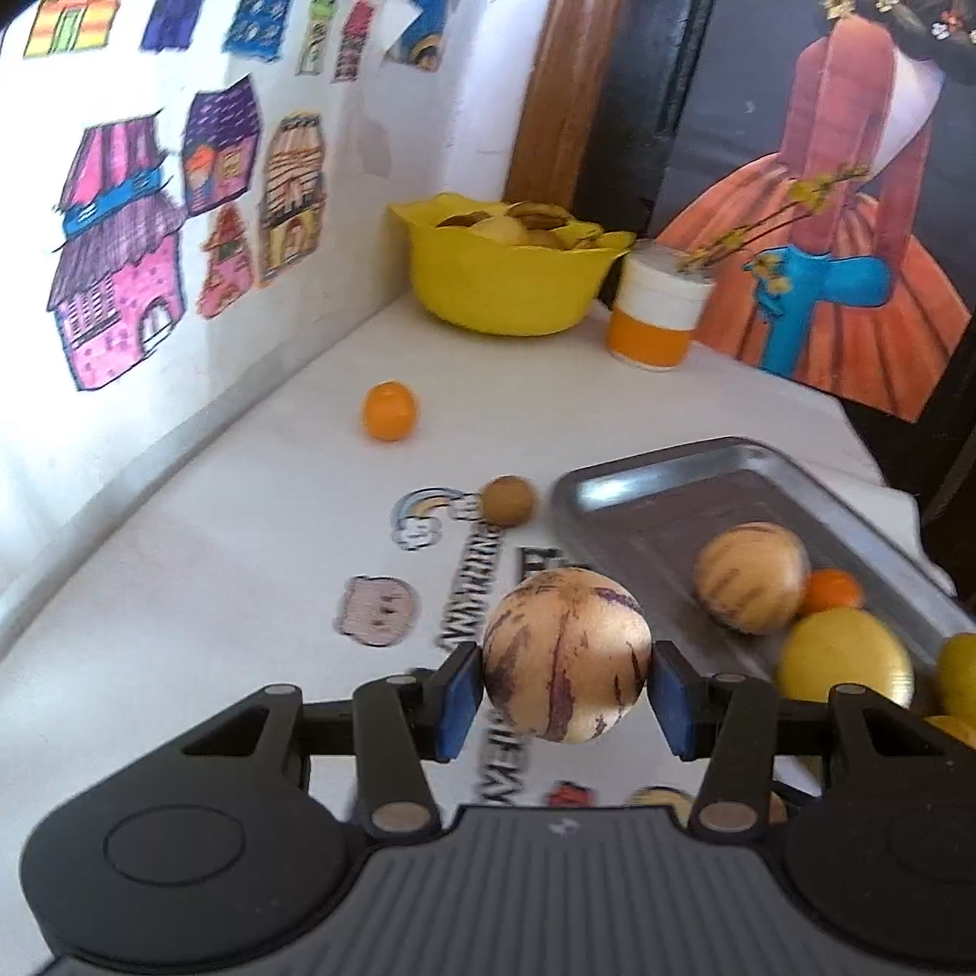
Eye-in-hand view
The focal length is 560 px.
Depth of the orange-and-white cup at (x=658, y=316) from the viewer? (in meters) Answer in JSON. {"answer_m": 0.46}
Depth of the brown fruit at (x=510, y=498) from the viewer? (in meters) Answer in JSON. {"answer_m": 0.27}
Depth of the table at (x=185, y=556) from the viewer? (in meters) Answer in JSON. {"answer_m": 0.20}
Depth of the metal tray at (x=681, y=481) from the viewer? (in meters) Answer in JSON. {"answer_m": 0.35}
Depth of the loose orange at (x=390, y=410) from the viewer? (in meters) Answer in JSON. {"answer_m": 0.30}
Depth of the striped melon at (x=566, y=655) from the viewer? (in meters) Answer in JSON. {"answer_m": 0.13}
